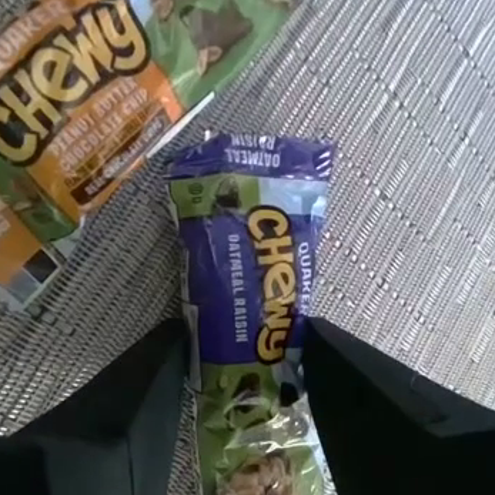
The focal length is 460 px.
Q1. In a Cartesian frame with y pointing up over the image, would subtracting the y of the orange-and-green bar @ column 19, row 99 from the y of the purple granola bar @ column 250, row 305 give a negative or positive number?
A1. Negative

Q2. Hit the orange-and-green bar @ column 19, row 99 from its left side, as seen in the image: would it move toward the picture's middle?
A2. Yes

Q3. Is the claim 'the orange-and-green bar @ column 19, row 99 is not on the right side of the photo' correct?
A3. Yes

